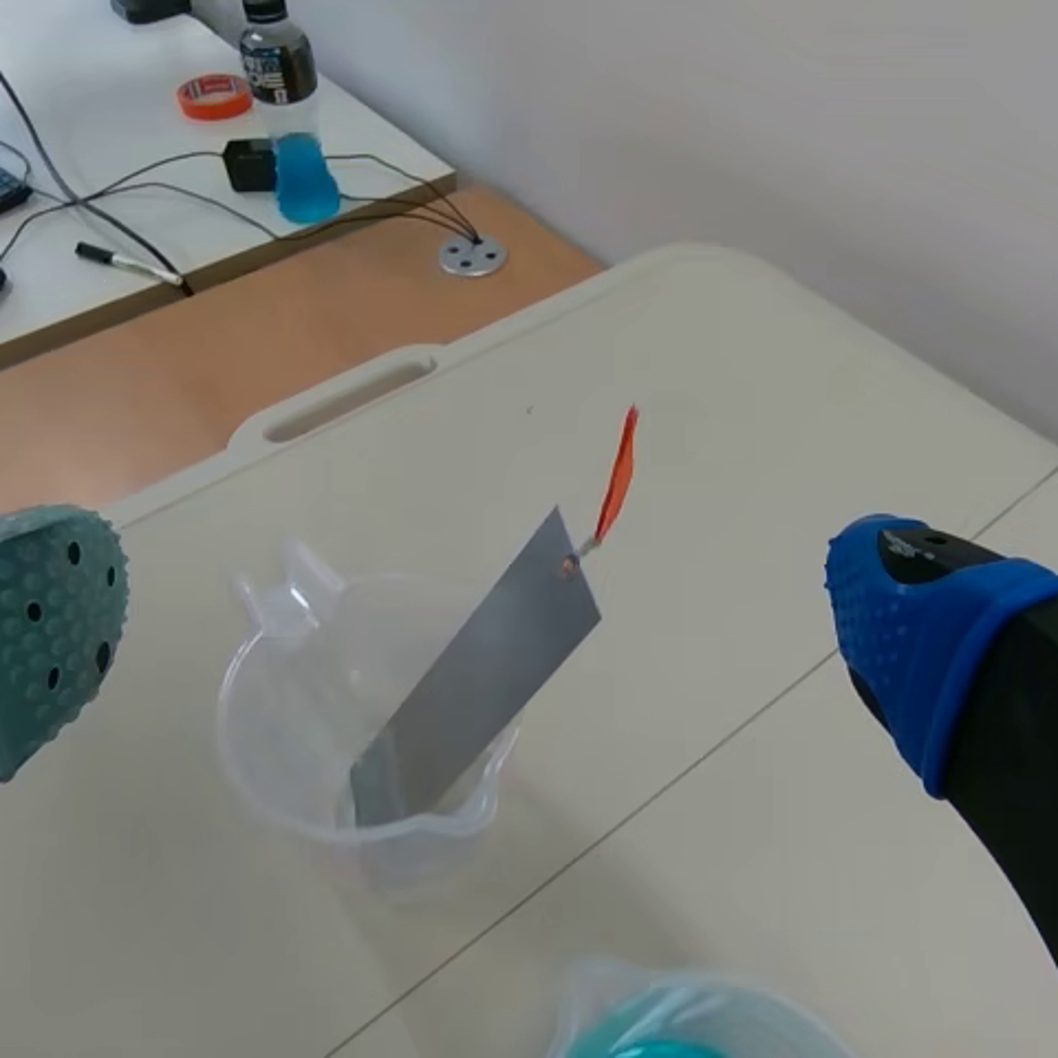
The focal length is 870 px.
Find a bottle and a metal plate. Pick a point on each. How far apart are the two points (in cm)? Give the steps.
Bottle: at (276, 56), depth ~ 81.6 cm
Metal plate: at (463, 258), depth ~ 92.3 cm
Difference across the image ~ 23.5 cm
Depth difference = 92.3 - 81.6 = 10.7 cm
Total distance = sqrt(difference across the image**2 + depth difference**2) = sqrt(23.5**2 + 10.7**2) = 25.8 cm
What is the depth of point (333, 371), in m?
0.81
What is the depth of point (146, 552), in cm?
39.9
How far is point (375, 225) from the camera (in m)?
0.96
